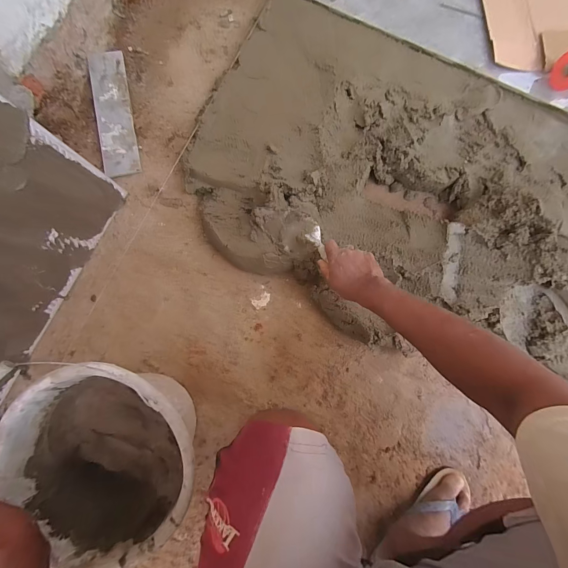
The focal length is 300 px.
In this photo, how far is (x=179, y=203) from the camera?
67.7 cm

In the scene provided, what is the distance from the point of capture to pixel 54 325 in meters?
0.63

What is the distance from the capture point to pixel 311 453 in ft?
0.80

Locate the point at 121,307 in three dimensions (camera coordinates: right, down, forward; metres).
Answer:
(-0.352, 0.052, 0.642)

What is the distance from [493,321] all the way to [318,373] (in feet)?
1.19

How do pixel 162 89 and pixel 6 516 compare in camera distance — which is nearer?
pixel 6 516

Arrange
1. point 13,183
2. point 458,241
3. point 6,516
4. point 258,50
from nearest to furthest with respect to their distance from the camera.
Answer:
point 6,516
point 13,183
point 458,241
point 258,50

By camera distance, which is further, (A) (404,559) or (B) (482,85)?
(B) (482,85)

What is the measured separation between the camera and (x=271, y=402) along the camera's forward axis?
631 mm

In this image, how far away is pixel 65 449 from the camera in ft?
1.64

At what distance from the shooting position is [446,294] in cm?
60.4

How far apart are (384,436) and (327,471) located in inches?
17.79

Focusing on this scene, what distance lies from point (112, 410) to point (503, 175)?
897 millimetres

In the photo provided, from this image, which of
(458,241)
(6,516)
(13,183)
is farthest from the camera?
(458,241)

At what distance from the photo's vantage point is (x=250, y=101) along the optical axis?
2.165 feet

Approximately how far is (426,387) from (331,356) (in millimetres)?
215

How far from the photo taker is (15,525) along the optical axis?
1.208 feet

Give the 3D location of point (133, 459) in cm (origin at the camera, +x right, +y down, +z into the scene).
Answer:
(-24.0, 27.9, 47.3)

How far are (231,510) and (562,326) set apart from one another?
692 millimetres

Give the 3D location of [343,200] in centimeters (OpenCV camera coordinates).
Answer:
(12.9, -18.1, 64.4)

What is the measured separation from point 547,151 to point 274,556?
90.2 cm

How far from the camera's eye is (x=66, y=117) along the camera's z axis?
2.281ft

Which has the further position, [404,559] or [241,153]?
[241,153]
